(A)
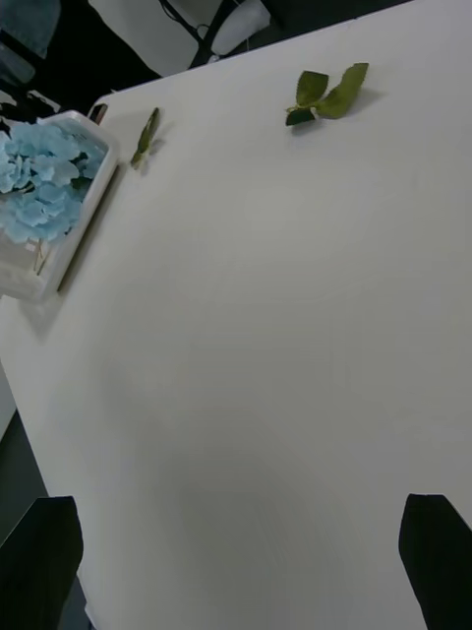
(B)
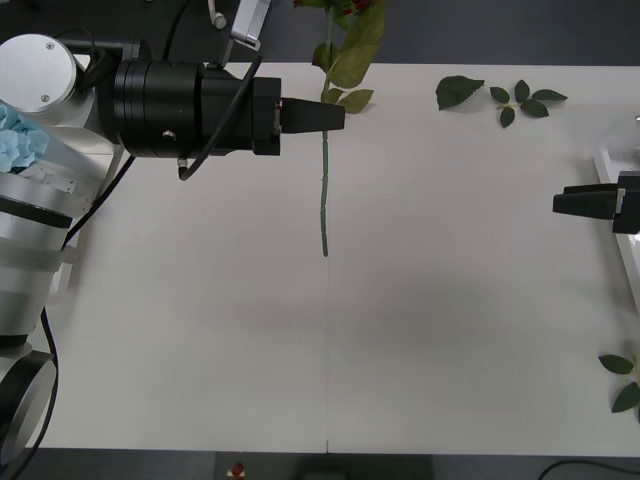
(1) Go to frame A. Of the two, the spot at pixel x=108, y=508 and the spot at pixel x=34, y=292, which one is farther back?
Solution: The spot at pixel x=34, y=292
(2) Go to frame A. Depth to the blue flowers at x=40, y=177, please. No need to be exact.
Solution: 0.70 meters
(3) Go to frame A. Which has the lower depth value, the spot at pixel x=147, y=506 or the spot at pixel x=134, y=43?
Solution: The spot at pixel x=147, y=506
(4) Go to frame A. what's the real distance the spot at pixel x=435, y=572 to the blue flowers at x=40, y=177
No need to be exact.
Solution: 0.79 meters
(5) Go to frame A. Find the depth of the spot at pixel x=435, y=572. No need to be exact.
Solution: 0.08 meters
